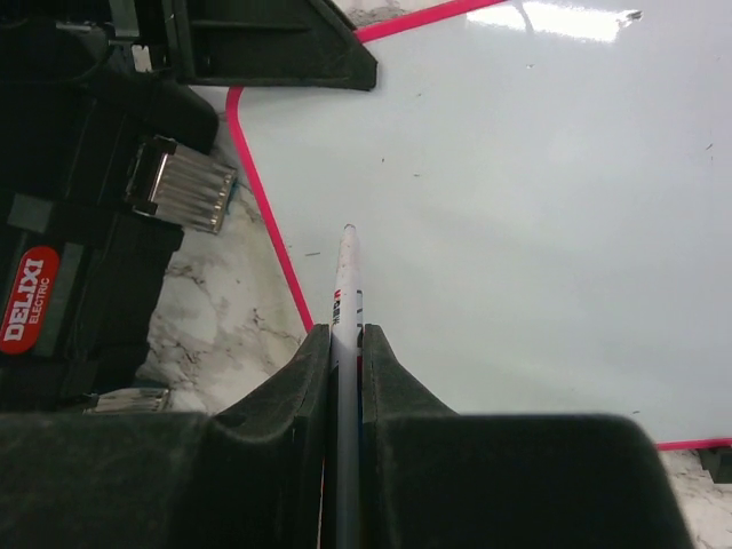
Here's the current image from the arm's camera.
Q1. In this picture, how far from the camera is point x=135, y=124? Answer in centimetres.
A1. 33.4cm

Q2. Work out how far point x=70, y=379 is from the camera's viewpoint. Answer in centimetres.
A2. 34.0cm

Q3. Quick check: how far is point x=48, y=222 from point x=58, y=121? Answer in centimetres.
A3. 6.8cm

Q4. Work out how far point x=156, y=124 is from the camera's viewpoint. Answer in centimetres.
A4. 34.4cm

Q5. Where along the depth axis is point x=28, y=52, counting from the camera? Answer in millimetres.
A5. 270mm

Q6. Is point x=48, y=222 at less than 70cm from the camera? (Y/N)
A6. Y

